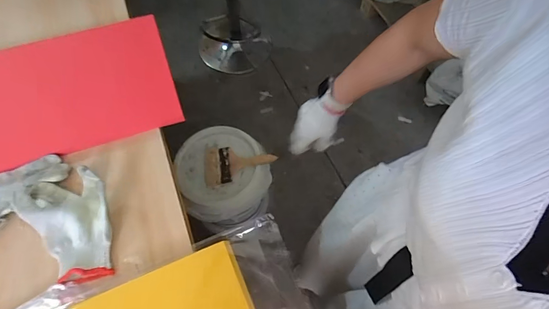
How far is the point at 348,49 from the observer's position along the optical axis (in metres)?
1.681

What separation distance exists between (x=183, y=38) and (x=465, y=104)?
5.126ft

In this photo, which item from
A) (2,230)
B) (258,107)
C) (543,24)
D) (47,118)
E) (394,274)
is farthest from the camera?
(258,107)

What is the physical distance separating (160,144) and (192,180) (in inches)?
12.70

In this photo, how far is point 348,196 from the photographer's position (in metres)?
0.635

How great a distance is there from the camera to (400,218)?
1.444 feet

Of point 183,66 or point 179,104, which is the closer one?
point 179,104

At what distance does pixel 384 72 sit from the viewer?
50.9 centimetres

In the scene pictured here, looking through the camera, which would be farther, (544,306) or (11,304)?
(11,304)

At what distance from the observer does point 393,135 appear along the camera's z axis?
1.537 metres

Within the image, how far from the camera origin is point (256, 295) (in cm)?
50.8

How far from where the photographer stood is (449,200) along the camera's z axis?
0.283 m

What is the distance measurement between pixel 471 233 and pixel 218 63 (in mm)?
1562

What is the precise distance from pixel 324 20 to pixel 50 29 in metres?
1.465

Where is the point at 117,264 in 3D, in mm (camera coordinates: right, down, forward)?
(-229, 161, 495)

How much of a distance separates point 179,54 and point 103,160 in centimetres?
115.5

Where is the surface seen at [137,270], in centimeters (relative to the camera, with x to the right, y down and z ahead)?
(-19.9, 16.7, 49.1)

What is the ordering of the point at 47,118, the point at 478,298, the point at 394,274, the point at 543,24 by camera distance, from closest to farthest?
1. the point at 543,24
2. the point at 478,298
3. the point at 394,274
4. the point at 47,118

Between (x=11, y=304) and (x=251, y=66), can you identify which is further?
(x=251, y=66)

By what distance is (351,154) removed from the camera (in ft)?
5.072

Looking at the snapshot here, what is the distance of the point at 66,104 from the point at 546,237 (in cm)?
65.6

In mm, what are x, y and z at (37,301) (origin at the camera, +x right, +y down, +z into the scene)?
(-323, 201, 465)

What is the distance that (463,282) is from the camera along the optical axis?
0.276m
